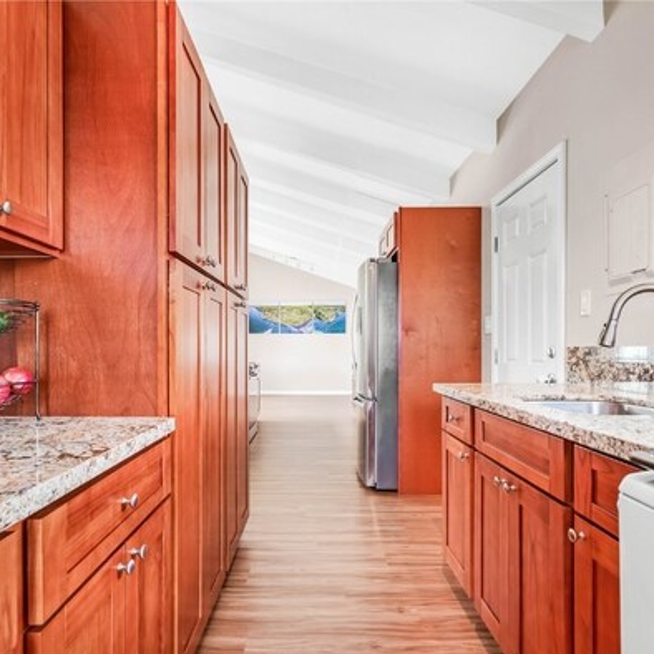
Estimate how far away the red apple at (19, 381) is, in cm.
127.1
